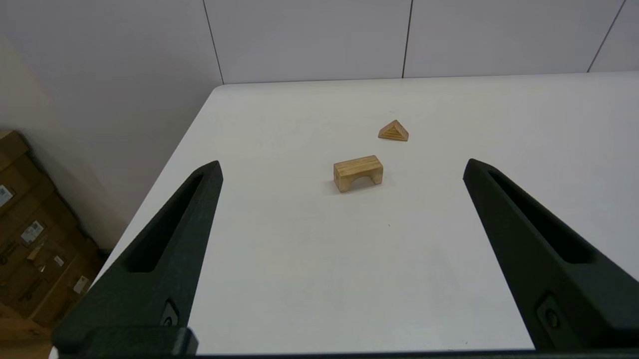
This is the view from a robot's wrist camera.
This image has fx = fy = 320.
The scene depth at the surface at (248,271) is 34 centimetres.
The distance from the camera to the surface at (324,115) is 59 centimetres.
From the viewpoint of this photo, the surface at (132,274) is 7 centimetres away.
The estimated depth of the surface at (69,301) from the camera is 110 centimetres.
Relative to the camera, the surface at (289,18) sits at a depth of 63 centimetres.
